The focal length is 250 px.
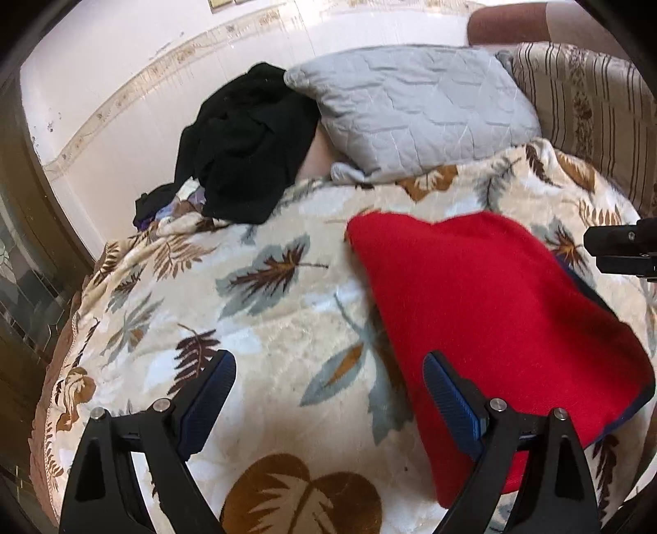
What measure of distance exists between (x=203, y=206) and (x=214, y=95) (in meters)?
0.37

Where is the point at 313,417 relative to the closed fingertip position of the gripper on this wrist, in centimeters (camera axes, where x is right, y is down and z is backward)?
(-1.1, 6.7, -4.2)

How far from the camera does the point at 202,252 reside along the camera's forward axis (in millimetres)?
408

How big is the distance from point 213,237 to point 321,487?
17.24 inches

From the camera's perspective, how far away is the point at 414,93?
37.1cm

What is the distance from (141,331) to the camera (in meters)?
0.29

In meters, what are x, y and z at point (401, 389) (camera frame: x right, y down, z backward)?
(0.056, 0.080, -0.174)

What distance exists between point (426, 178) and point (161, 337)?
47.5cm

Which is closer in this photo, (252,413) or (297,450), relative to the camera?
(297,450)

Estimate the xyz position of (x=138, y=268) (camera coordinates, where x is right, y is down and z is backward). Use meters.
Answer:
(-0.419, -0.033, -0.445)

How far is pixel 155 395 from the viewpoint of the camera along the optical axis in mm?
207

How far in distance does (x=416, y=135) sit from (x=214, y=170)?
1.384 feet

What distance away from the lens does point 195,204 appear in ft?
1.70

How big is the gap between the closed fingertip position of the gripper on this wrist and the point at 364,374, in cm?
7.7

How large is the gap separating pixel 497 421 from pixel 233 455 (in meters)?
0.19

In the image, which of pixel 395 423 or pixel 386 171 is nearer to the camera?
pixel 395 423

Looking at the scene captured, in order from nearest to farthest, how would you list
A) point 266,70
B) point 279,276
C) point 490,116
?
point 279,276 → point 490,116 → point 266,70

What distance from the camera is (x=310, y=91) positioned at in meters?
0.41

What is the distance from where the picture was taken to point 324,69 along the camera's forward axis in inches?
14.78

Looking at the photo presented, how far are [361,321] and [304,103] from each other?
50.9cm

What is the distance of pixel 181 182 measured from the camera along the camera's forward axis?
0.63 meters

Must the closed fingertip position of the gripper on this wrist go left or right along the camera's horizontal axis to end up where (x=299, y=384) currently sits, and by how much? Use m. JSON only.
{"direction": "left", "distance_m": 0.023}

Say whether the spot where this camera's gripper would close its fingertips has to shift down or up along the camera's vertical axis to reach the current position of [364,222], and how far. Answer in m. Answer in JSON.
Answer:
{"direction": "up", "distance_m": 0.103}

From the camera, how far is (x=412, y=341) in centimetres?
15.4

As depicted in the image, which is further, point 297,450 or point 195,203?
point 195,203

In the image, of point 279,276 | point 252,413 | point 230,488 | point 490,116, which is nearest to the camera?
point 230,488

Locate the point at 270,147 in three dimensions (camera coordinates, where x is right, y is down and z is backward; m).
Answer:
(-0.115, -0.277, -0.452)
